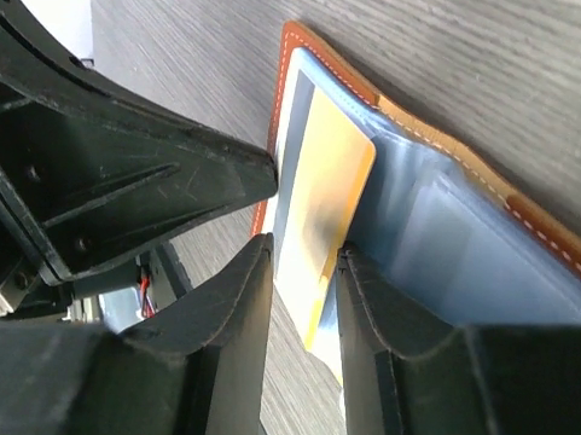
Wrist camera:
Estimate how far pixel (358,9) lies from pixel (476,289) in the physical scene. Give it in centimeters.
Close to 8.3 cm.

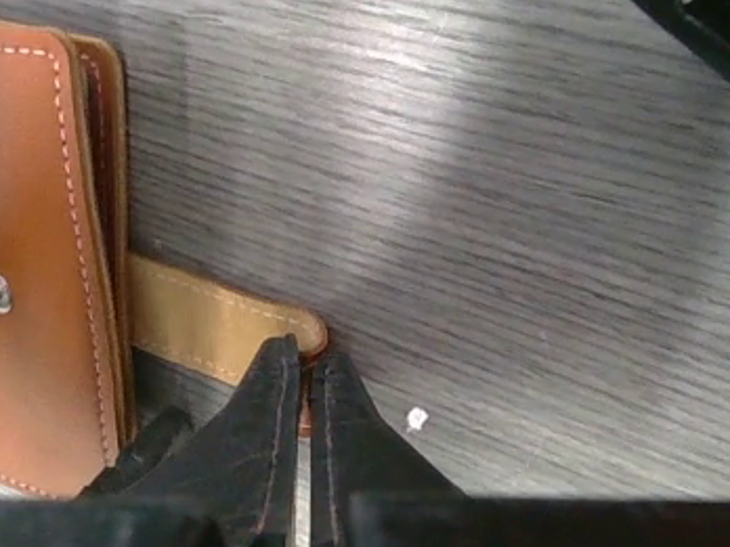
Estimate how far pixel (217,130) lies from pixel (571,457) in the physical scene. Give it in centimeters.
Close to 8.3 cm.

